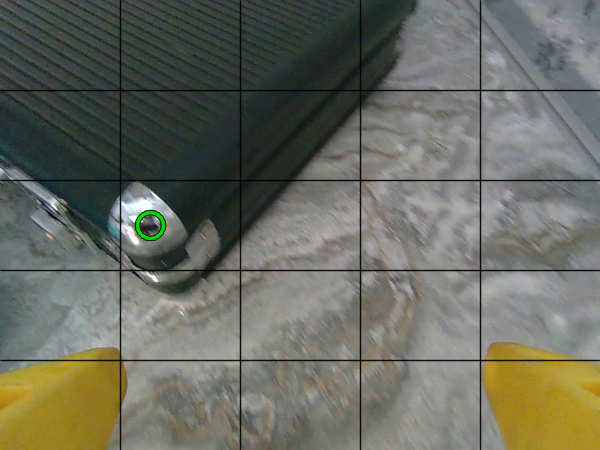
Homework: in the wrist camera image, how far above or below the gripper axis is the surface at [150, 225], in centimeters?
Up 2.7 cm
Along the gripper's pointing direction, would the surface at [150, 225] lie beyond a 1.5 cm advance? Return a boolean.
True
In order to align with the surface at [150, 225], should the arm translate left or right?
Left
